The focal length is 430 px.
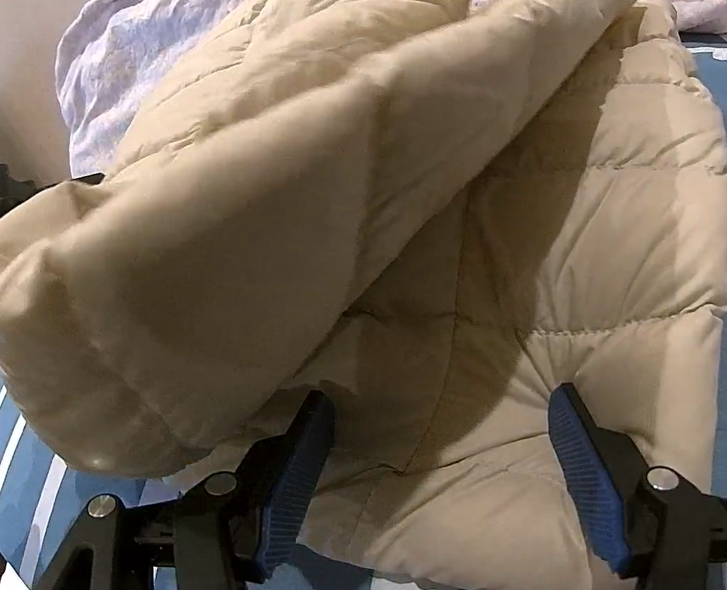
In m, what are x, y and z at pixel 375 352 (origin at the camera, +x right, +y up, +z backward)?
(0.003, -0.017, -0.126)

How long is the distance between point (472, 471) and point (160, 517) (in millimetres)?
81

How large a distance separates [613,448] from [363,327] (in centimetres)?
7.6

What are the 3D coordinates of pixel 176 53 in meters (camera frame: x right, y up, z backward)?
(-0.272, 0.322, -0.493)

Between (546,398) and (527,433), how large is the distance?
0.037ft

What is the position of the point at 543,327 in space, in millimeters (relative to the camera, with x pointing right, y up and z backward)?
(50, -9, -114)

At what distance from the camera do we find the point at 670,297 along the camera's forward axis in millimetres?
89

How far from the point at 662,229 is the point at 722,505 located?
0.235 feet

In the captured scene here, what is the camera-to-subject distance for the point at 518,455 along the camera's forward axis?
0.11 metres

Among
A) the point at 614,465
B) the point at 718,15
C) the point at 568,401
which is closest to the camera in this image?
the point at 614,465

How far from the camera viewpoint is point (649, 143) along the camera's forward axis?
102 millimetres

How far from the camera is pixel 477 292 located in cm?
12.5

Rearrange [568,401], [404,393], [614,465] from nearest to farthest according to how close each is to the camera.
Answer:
[614,465] < [568,401] < [404,393]

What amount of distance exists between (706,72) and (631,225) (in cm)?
27.2

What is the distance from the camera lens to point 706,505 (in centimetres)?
5.3

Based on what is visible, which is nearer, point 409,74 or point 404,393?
point 409,74

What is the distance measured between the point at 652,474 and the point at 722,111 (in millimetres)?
262

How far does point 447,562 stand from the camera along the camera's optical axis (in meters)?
0.10

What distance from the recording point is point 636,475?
68 millimetres

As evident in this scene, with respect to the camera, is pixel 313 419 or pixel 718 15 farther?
pixel 718 15

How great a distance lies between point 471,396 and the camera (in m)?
0.12

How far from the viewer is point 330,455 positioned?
12.4 cm
